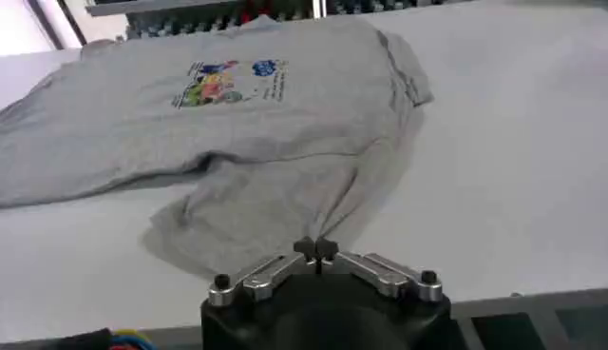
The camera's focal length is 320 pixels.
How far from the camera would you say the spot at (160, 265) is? 23.4 cm
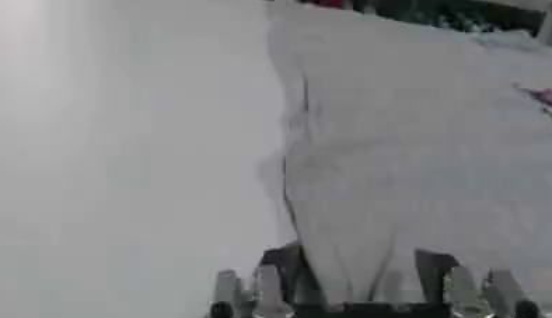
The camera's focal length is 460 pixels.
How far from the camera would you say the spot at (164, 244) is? 20.7 cm
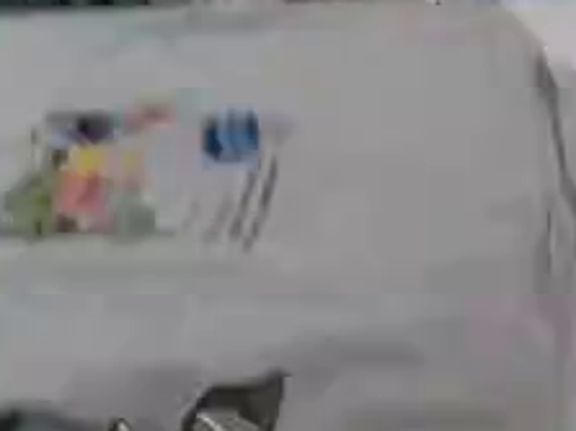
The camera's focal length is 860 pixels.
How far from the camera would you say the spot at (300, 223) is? 37.1 cm
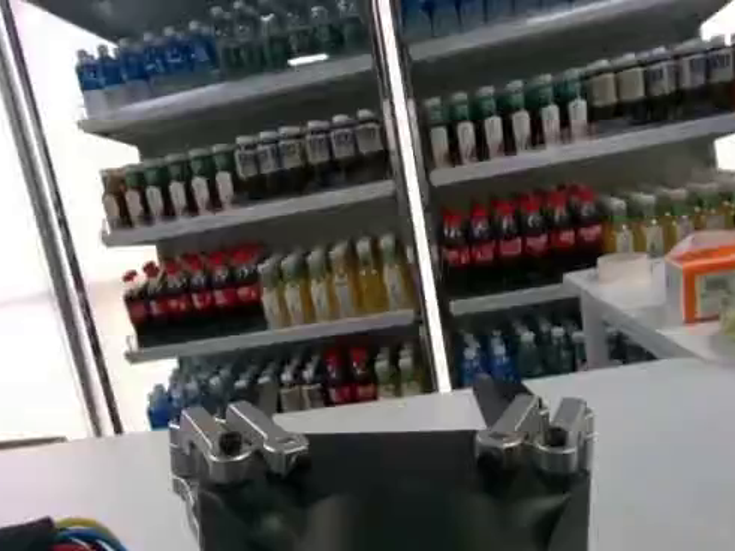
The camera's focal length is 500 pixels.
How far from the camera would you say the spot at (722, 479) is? 38.6 cm
